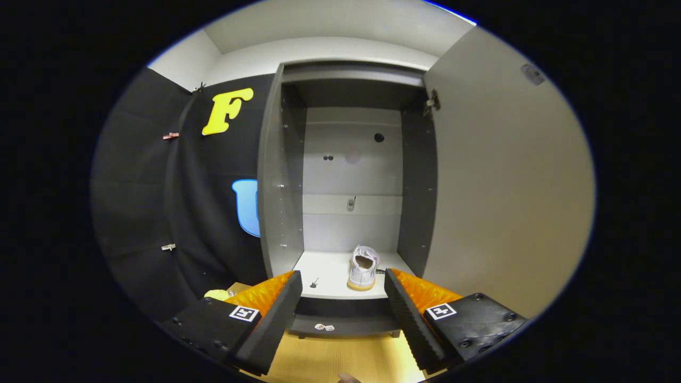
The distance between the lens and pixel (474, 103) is 18.9 cm.
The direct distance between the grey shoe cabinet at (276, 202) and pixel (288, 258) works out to 17.5 cm.
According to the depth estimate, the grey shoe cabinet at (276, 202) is 35.5 cm from the camera.
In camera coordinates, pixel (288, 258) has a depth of 40.7 cm.
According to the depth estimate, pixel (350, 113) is 57.8 cm from the camera.
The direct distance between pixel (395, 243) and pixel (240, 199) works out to 65.9 cm.
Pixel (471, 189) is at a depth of 23.8 cm.
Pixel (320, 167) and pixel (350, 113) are 26.1 cm apart.
